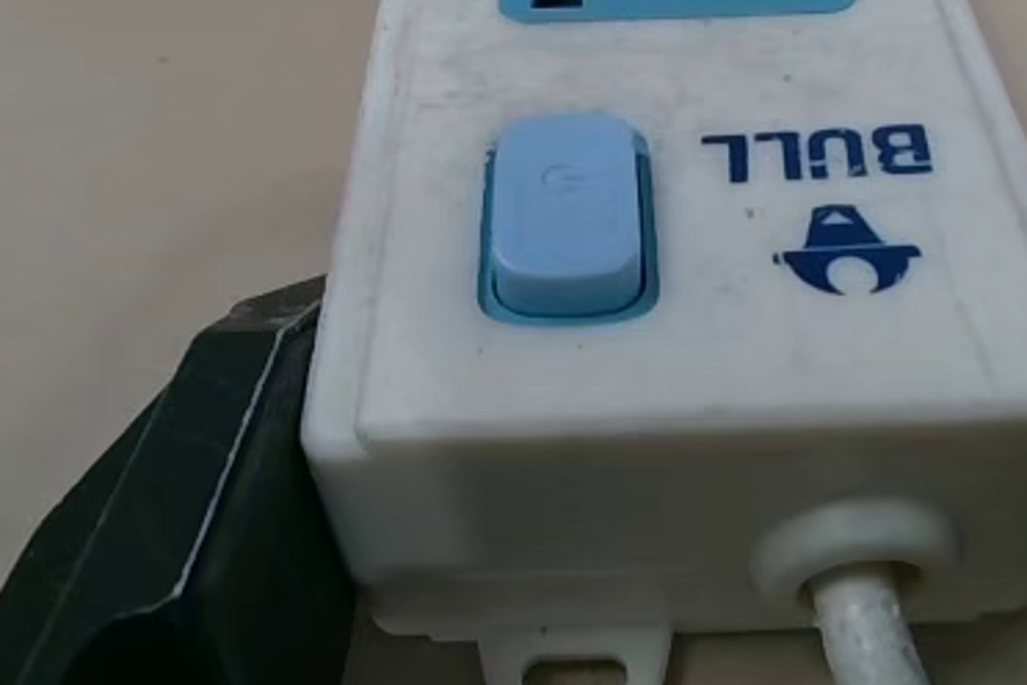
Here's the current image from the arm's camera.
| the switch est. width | 1.0 cm |
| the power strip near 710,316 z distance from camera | 7.3 cm |
